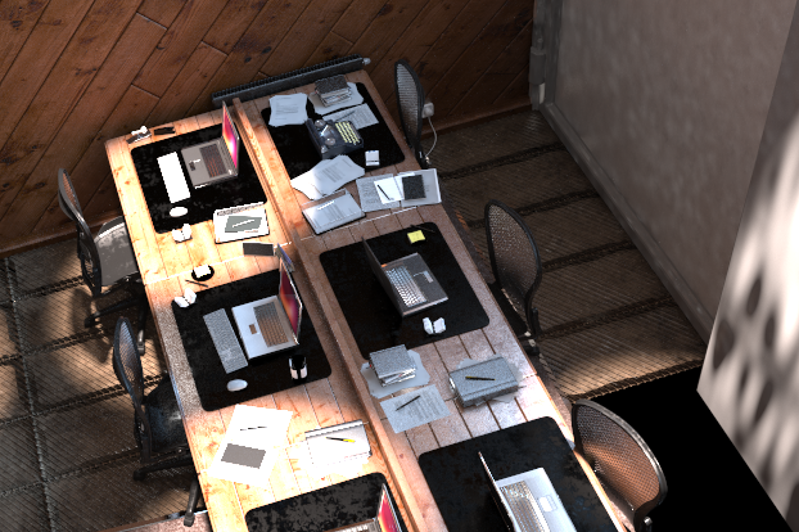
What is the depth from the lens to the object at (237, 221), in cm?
654.8
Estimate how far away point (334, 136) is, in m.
6.801
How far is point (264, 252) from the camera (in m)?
6.300
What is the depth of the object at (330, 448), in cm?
545.8
